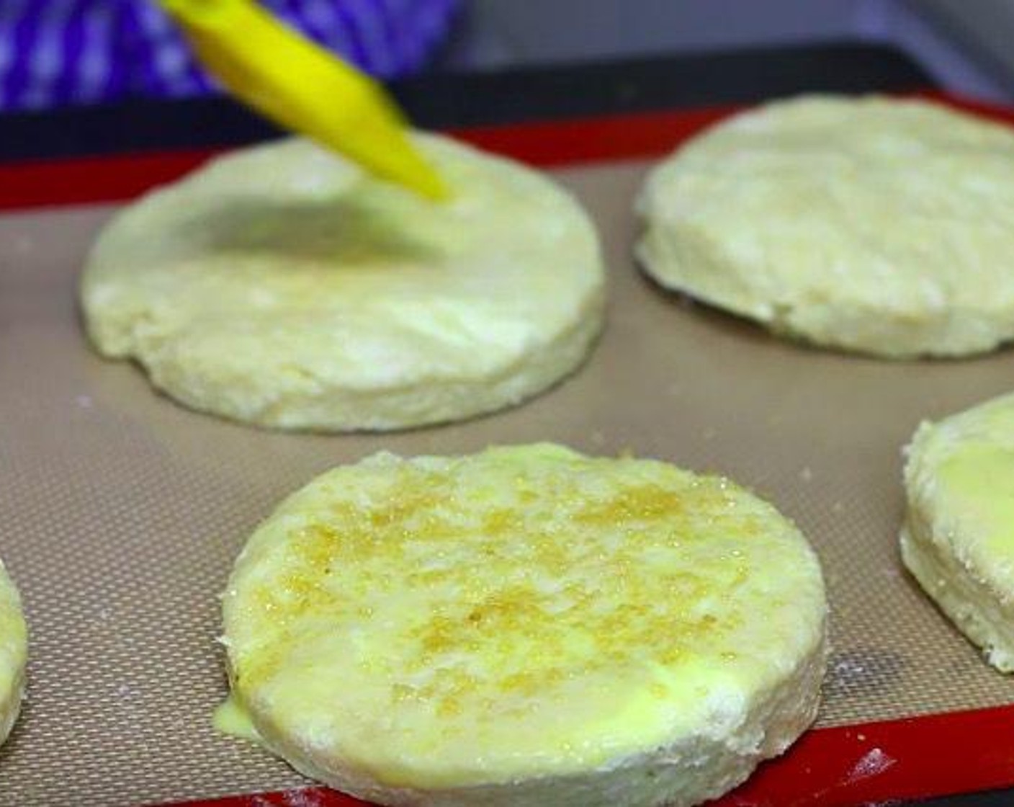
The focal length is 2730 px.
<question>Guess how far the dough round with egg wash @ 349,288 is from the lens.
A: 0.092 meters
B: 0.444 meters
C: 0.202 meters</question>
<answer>B</answer>
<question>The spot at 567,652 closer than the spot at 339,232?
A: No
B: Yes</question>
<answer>B</answer>
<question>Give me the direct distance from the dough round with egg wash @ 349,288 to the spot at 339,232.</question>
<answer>0.022 meters</answer>
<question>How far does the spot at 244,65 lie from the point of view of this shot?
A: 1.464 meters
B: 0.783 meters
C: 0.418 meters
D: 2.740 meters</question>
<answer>C</answer>
